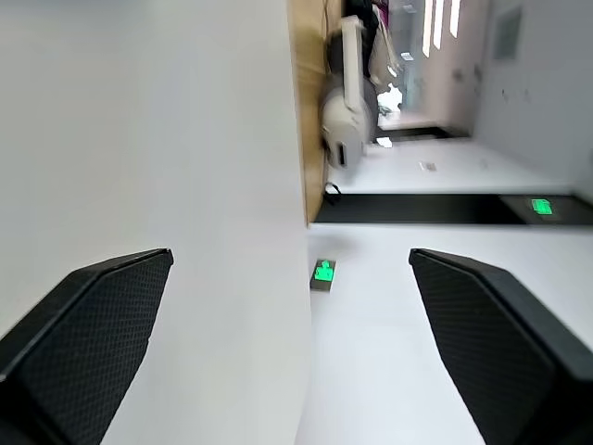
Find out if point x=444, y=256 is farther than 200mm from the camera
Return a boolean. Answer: False
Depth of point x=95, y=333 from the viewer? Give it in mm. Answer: 64mm
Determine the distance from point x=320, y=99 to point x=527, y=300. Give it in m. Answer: 0.545m
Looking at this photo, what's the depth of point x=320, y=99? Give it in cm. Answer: 52.8cm
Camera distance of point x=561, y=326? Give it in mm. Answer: 53mm
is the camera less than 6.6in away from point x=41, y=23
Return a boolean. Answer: True
